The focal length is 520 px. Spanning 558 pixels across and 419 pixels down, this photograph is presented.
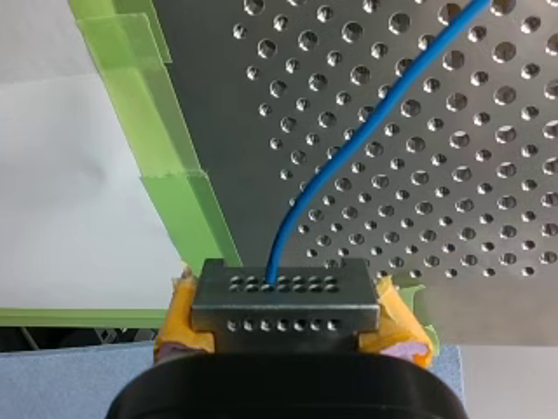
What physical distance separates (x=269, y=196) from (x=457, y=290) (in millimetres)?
130

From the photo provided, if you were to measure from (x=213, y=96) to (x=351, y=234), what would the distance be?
113 mm

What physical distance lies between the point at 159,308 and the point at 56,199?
11.7cm

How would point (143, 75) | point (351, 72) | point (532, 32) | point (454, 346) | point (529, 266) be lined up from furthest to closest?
1. point (454, 346)
2. point (529, 266)
3. point (143, 75)
4. point (351, 72)
5. point (532, 32)

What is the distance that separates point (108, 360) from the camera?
17.27 inches

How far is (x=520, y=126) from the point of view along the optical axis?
246mm

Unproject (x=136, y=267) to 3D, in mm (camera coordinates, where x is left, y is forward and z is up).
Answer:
(105, 386, -43)

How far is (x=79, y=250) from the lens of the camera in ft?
1.28

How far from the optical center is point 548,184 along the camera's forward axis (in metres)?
0.26

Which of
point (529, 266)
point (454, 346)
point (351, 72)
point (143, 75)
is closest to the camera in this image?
point (351, 72)

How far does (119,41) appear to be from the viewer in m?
0.27

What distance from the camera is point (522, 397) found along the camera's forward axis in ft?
1.27

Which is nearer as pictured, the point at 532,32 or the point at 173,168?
the point at 532,32

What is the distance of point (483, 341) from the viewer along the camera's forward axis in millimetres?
348

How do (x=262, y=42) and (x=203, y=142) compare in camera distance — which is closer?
(x=262, y=42)

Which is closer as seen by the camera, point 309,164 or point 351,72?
point 351,72

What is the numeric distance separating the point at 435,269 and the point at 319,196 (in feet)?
0.28

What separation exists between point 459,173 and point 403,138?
0.118ft

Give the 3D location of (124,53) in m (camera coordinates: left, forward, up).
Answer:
(0.078, 0.268, 0.079)

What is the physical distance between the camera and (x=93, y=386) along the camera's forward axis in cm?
45.3

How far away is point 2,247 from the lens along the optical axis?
414 mm

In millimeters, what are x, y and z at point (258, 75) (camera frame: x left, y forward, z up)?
(10, 259, 65)

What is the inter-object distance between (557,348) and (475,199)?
142 millimetres
